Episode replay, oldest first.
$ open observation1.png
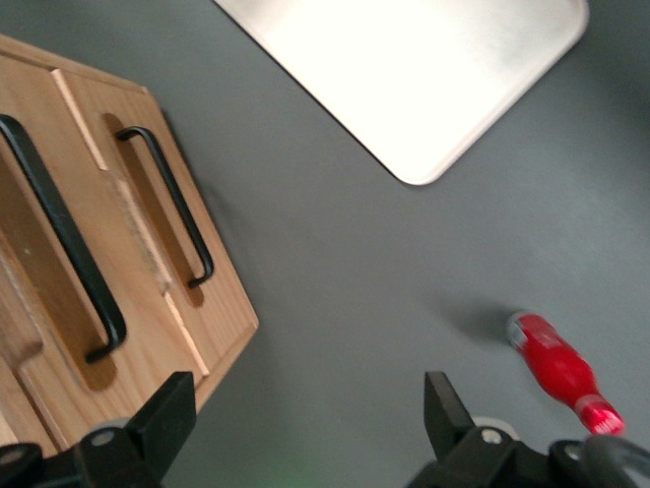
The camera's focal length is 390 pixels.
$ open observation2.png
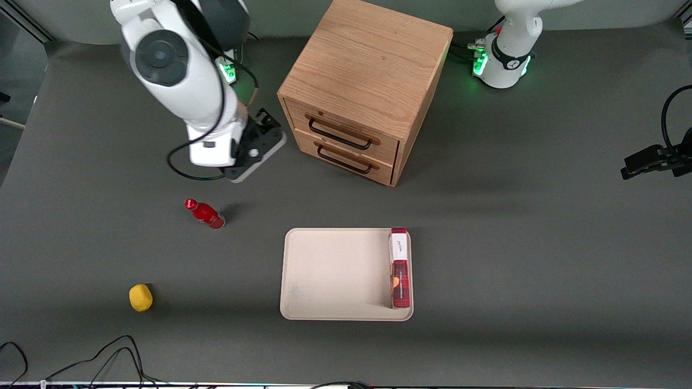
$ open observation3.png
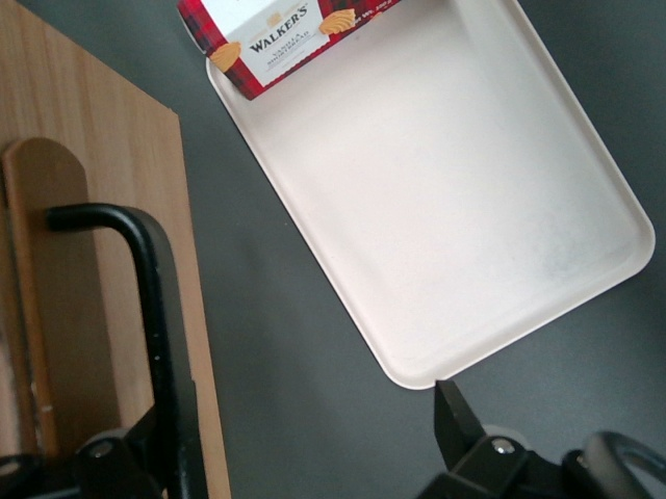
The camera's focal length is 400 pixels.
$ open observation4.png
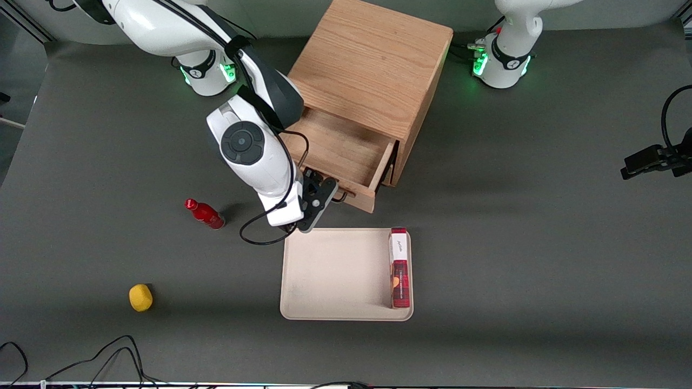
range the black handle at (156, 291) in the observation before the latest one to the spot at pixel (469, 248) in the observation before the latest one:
30.8 cm.
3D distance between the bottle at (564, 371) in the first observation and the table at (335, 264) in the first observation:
27.9 cm.
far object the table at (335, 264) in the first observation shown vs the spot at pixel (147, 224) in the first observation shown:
The table at (335, 264) in the first observation shown.
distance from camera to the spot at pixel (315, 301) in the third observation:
38.7 cm.
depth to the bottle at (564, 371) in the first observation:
38.2 cm.
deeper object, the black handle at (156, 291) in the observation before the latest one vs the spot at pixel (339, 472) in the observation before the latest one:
The spot at pixel (339, 472) in the observation before the latest one.
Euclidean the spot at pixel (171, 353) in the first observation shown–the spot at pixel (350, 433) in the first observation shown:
33.6 cm.
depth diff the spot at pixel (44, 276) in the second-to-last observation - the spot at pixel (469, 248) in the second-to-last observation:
-25.0 cm.
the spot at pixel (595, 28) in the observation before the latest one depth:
35.2 cm.
